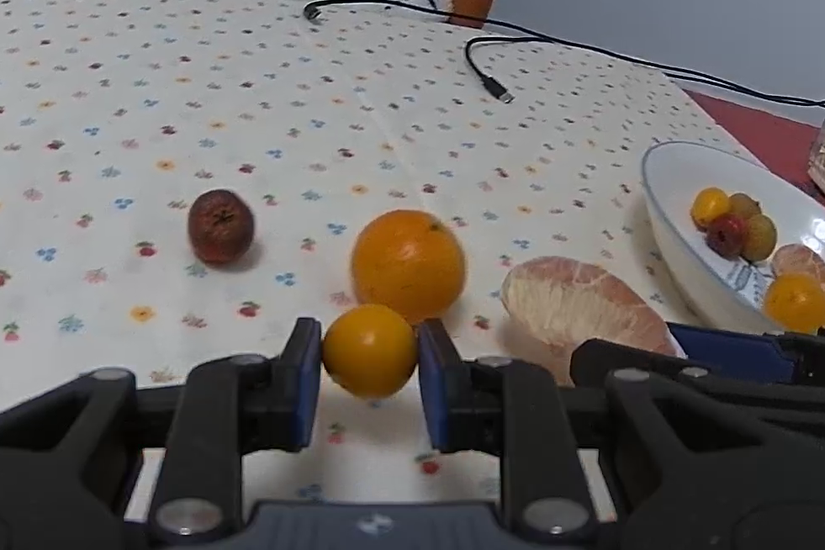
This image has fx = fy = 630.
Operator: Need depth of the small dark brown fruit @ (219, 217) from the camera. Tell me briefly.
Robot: 217 mm or so.
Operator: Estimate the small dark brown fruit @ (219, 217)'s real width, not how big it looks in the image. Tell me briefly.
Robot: Just about 24 mm.
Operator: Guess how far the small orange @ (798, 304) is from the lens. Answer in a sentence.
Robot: The small orange @ (798, 304) sits about 245 mm away.
